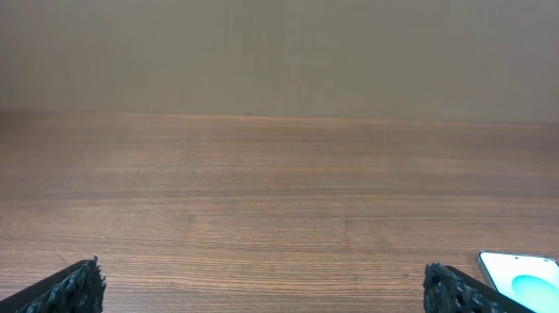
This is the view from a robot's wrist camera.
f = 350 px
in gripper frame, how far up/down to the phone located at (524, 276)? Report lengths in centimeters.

down 15.9

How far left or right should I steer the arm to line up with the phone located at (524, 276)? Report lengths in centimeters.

right 22.9

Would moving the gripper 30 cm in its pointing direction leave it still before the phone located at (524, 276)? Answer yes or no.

no

